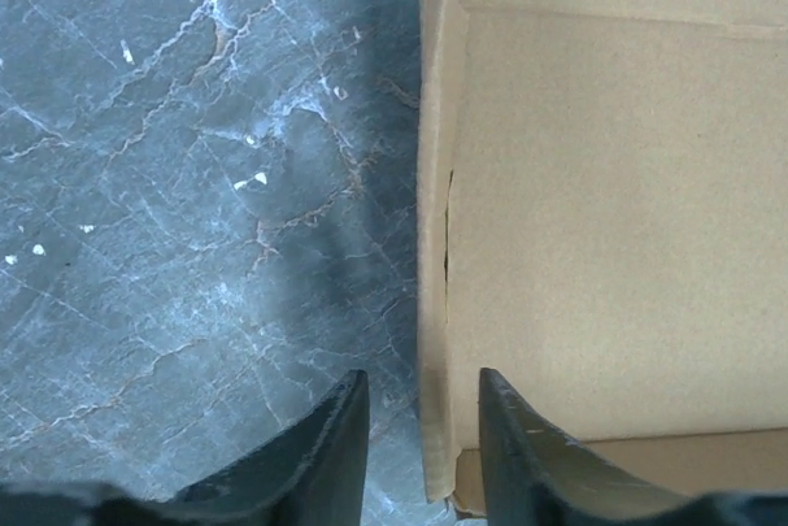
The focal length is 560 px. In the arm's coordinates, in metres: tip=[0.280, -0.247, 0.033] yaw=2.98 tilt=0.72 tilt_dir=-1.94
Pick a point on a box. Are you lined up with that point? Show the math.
Box: at (693, 175)
Spot straight below the gripper: (410, 361)
Offset right in the picture ≈ 0.091 m
Offset up in the picture ≈ 0.055 m
Picture right, in the arm's axes = (cos(yaw), sin(yaw)) = (cos(2.98), sin(2.98)) = (-0.987, 0.161)
Picture up, in the arm's axes = (-sin(yaw), cos(yaw)) = (-0.161, -0.987)
Move = offset right × picture right + offset up × picture up = 0.091 × (-0.987, 0.161) + 0.055 × (-0.161, -0.987) = (-0.099, -0.040) m
New position = tip + move = (0.280, -0.247) + (-0.099, -0.040) = (0.181, -0.287) m
Length of the move = √((-0.099)² + (-0.040)²) = 0.107 m
Lined up (within 0.02 m)? 0.107 ≥ 0.02, so no
